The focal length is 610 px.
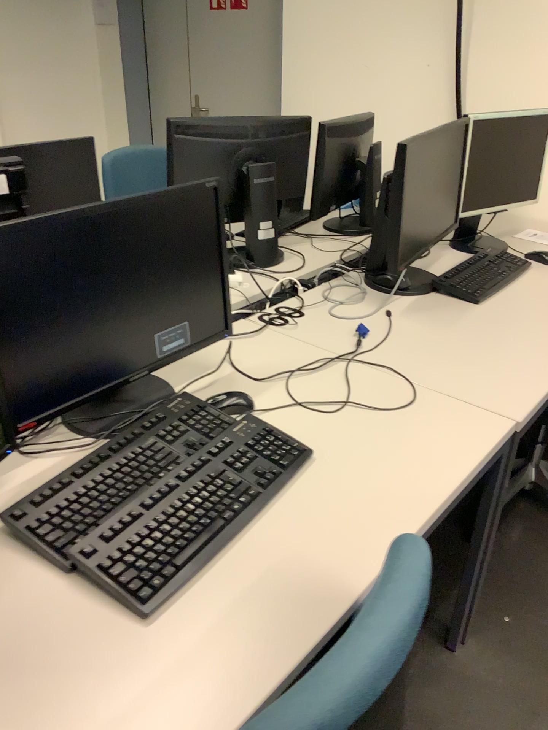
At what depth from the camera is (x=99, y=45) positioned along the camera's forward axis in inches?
164

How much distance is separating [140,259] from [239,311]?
0.66 m

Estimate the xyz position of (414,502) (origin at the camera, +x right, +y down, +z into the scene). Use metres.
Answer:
(0.25, 0.26, 1.08)

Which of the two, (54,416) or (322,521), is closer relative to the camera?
(322,521)

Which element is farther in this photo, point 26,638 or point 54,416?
point 54,416

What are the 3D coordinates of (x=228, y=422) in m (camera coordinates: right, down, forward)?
(-0.09, 0.13, 1.22)

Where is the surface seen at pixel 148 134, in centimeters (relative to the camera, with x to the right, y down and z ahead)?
(-89, -160, 439)

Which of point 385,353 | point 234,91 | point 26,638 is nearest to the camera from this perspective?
point 26,638

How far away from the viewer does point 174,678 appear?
77 centimetres

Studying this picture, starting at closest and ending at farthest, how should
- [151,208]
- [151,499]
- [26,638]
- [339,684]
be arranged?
1. [339,684]
2. [26,638]
3. [151,499]
4. [151,208]

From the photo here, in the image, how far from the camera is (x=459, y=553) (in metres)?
1.93

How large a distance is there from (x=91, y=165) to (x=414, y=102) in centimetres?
189

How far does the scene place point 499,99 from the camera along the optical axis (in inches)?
102

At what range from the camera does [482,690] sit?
1.54 metres

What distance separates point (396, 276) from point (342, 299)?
179mm

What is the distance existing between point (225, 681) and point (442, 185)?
1713 mm

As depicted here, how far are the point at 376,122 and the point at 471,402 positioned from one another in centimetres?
205

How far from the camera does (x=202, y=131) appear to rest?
199 centimetres

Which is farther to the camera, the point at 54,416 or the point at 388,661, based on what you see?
the point at 54,416

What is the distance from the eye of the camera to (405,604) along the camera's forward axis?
62cm

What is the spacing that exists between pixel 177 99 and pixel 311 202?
221cm

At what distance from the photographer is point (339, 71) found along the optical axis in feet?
9.98

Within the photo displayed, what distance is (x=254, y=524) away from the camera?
3.34ft
